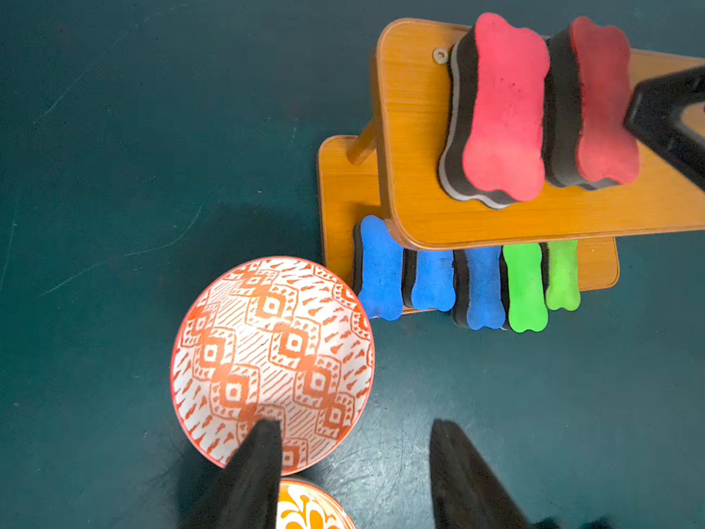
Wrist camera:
**Depth of point (342, 314) from the viewer, in meters?**
0.244 m

**What's the range from the camera to point (60, 120), in meters?**
0.236 m

**depth from camera for point (232, 277)
Measure in meters.**
0.212 m

**Camera distance of point (586, 319), in meters?**
0.350 m

